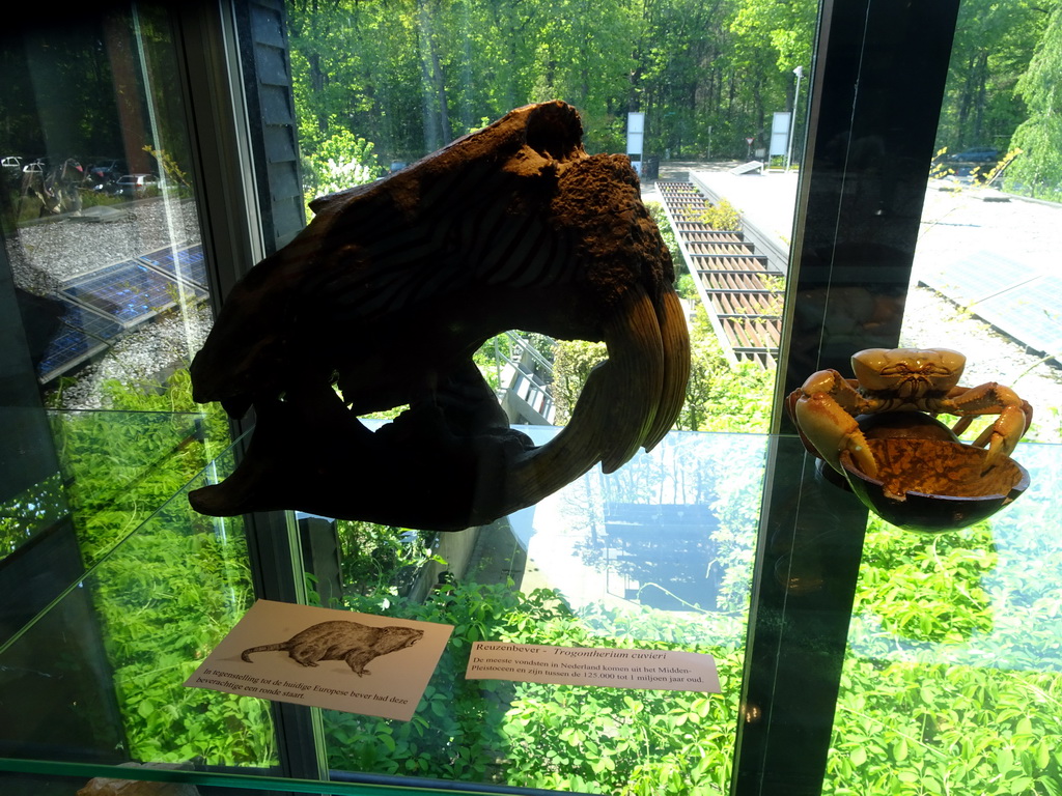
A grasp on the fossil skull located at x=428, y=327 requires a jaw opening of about twelve centimetres.
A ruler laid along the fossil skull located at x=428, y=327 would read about eighteen centimetres.
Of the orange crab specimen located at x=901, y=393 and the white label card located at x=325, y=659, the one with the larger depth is the orange crab specimen.
